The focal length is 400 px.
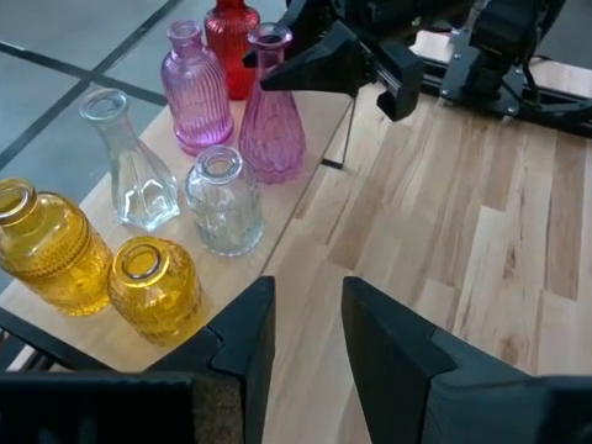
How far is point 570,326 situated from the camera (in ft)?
1.603

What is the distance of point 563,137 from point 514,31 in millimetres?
203

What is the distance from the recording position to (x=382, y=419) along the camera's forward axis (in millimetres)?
79

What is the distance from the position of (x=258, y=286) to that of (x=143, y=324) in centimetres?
20.0

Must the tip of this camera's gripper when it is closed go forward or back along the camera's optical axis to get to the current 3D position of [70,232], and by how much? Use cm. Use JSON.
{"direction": "forward", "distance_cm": 15.7}

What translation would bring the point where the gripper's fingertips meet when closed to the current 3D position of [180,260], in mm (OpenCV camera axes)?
(-84, 6, 159)

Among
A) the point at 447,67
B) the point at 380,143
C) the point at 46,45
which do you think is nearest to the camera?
the point at 380,143

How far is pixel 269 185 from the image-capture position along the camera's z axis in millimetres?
407

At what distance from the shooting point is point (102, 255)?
0.309 meters

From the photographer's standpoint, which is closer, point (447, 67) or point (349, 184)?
point (349, 184)

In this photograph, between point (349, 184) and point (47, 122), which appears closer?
point (349, 184)

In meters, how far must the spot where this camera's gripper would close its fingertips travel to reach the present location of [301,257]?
0.421

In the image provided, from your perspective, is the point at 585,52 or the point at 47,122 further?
the point at 585,52

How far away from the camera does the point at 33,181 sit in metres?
1.609

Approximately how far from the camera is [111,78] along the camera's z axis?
6.506 ft

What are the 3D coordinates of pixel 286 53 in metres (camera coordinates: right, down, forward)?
(-0.008, -0.146, 0.346)

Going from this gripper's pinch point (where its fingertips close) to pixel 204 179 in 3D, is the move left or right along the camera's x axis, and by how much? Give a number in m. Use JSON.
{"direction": "left", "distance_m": 0.075}

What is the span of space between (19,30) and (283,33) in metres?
2.629

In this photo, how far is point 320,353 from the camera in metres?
0.461

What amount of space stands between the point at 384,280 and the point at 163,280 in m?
0.330

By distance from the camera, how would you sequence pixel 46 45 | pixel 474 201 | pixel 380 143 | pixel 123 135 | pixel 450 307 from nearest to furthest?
pixel 123 135 < pixel 450 307 < pixel 474 201 < pixel 380 143 < pixel 46 45

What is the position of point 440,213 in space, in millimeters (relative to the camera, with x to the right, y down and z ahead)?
(204, -11, 574)

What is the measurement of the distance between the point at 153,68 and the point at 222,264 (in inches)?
78.50

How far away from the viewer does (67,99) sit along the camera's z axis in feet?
6.188

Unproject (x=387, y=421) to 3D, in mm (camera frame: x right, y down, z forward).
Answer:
(17, 38, 76)

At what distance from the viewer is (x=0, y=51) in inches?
82.46

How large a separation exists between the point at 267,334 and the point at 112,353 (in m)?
0.281
